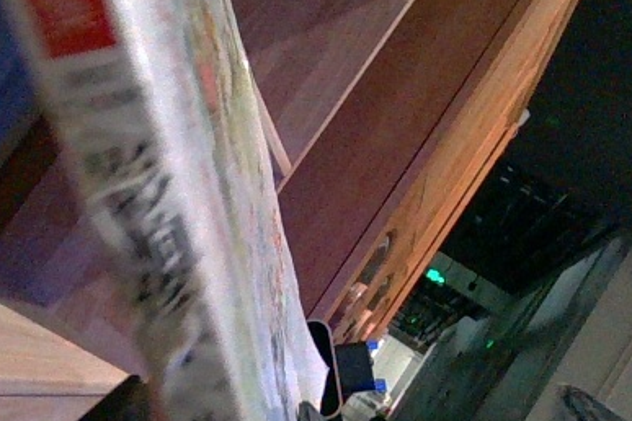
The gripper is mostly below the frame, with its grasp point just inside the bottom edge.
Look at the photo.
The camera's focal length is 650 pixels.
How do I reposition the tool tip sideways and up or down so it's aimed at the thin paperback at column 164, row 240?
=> Left 2 cm and up 4 cm.
